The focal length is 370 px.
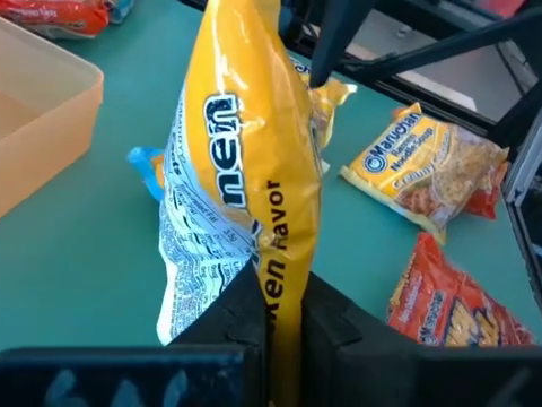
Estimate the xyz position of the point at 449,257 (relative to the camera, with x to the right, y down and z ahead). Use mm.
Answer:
(170, 51, 364)

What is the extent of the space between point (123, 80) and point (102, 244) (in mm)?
201

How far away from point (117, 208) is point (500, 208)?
0.433 m

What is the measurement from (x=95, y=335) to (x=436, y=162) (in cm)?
33.7

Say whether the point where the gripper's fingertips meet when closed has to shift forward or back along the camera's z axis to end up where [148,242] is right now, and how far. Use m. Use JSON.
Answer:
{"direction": "forward", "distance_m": 0.147}

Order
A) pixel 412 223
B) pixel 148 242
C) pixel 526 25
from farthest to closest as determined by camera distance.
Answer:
pixel 526 25 → pixel 412 223 → pixel 148 242

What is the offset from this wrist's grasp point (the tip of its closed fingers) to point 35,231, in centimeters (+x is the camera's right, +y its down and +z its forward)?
(-15.8, -0.2, 12.1)

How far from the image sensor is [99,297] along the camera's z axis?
0.218m

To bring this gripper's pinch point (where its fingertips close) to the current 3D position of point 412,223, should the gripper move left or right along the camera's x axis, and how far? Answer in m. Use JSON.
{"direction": "right", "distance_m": 0.141}

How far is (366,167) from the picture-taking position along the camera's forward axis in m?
0.383

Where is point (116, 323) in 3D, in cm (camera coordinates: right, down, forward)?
(-9.3, 7.3, 21.2)

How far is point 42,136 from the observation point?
22.4 centimetres

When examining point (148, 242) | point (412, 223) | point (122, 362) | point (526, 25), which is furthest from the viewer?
point (526, 25)

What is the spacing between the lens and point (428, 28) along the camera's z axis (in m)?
0.832

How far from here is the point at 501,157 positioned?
1.292 feet

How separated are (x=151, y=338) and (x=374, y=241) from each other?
21.5 cm

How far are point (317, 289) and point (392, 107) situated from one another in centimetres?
49.8

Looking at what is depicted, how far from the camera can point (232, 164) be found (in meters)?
0.079

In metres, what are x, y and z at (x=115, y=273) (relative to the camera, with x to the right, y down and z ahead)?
(-0.103, 0.046, 0.232)

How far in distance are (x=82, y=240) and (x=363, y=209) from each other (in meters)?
0.254

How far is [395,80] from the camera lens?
57.1cm

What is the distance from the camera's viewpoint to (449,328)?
23.8 centimetres

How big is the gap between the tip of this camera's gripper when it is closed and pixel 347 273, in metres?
0.209

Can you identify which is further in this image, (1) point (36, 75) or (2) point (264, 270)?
(1) point (36, 75)

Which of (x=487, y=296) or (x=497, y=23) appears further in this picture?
(x=497, y=23)

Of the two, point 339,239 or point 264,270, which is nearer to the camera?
point 264,270

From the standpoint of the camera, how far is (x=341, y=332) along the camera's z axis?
0.063 meters
